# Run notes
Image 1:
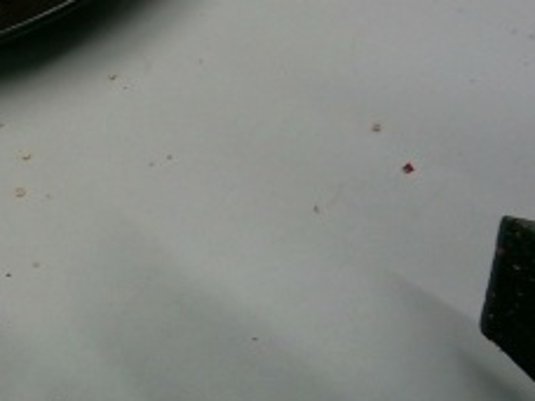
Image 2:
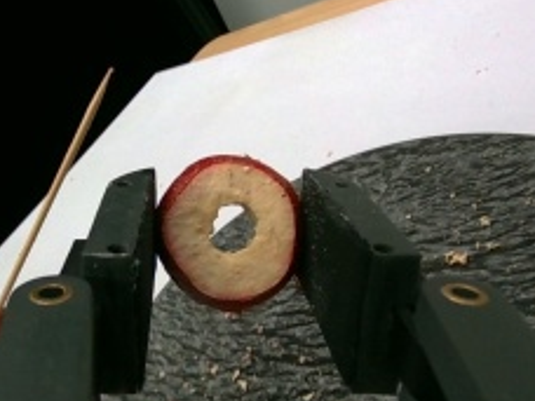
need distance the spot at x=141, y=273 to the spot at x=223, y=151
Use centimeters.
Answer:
Roughly 28.7 cm.
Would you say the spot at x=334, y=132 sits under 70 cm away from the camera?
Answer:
Yes
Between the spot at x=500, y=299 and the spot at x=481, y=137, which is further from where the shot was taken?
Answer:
the spot at x=481, y=137
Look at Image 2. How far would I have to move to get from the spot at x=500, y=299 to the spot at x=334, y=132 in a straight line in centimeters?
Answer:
Just about 23.6 cm.
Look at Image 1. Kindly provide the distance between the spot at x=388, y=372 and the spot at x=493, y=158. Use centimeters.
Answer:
6.3 cm
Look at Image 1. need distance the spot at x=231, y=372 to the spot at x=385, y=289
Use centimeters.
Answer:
Straight line: 3.9 cm.
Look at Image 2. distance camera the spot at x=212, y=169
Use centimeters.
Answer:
It's 10.6 cm away.
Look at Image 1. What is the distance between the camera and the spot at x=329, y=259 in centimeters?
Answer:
Close to 12.4 cm.
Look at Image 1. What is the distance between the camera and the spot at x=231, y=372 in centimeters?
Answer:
It's about 11.0 cm away.
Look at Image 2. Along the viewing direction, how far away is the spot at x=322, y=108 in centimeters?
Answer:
I'd estimate 33.0 cm.
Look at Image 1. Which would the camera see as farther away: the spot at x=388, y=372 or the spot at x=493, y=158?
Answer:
Looks like the spot at x=493, y=158.
